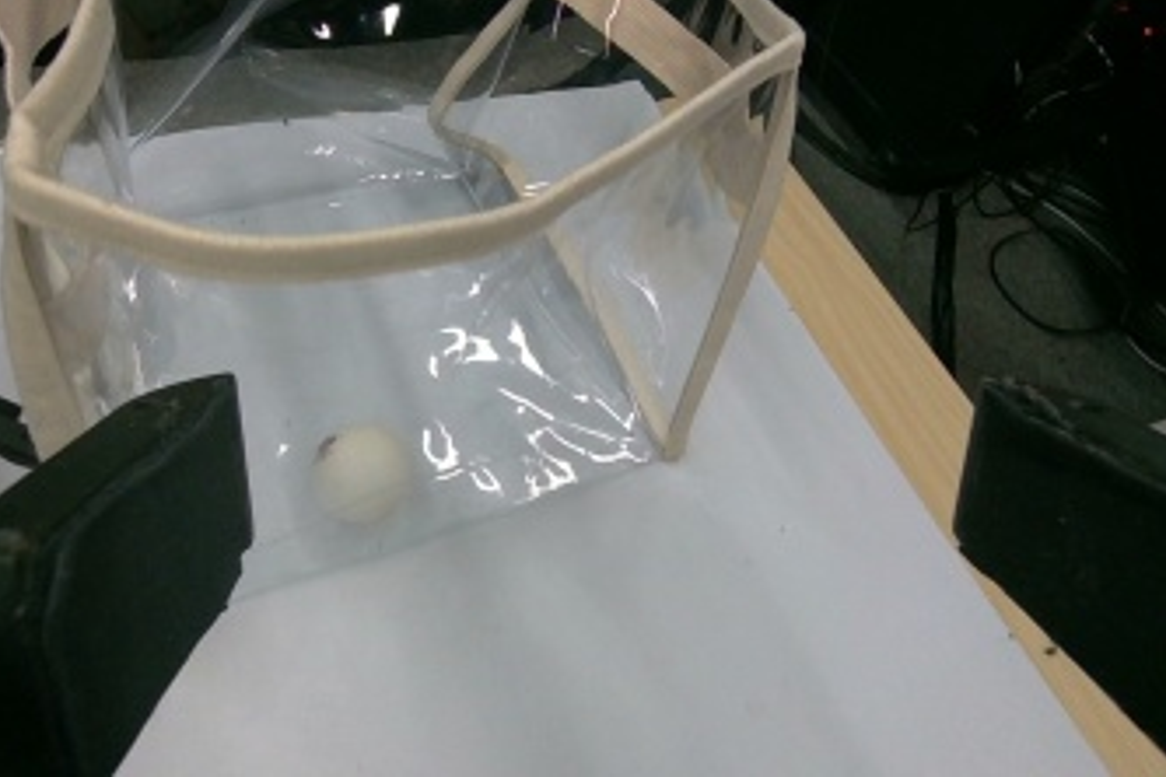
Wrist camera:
The breadth of the ball @ column 365, row 470 is about 3.6 centimeters.
In camera coordinates, the bag @ column 393, row 243 has a depth of 13.9 centimeters.
The bag @ column 393, row 243 lies at a distance from the ball @ column 365, row 470 of about 18.3 centimeters.
